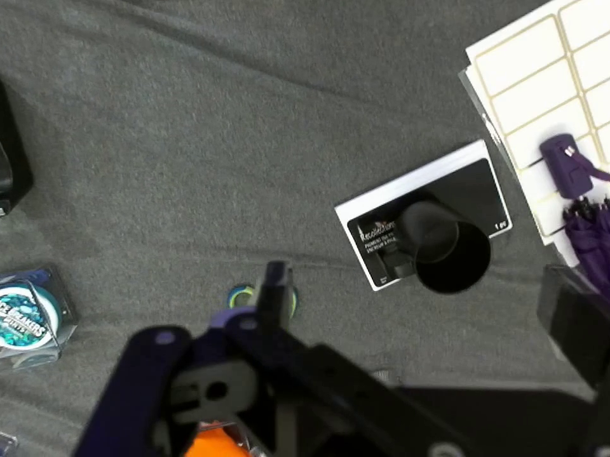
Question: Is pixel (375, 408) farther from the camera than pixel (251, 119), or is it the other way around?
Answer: pixel (251, 119)

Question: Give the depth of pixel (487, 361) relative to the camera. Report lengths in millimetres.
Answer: 658

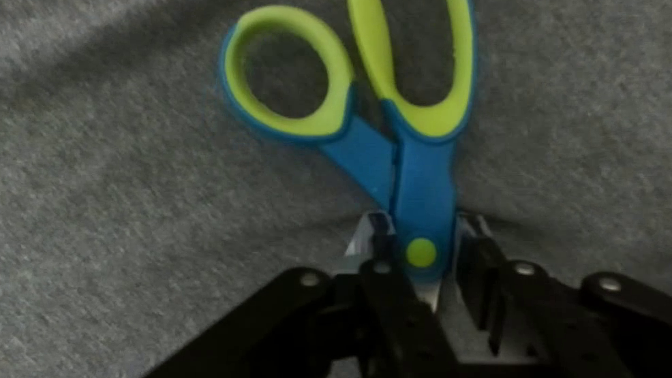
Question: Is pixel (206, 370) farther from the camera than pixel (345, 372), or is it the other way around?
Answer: pixel (345, 372)

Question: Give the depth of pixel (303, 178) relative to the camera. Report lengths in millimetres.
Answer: 185

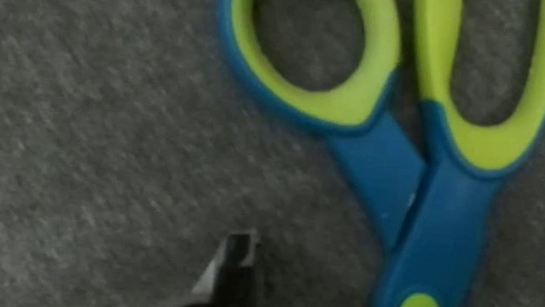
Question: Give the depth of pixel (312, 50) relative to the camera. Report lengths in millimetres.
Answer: 158

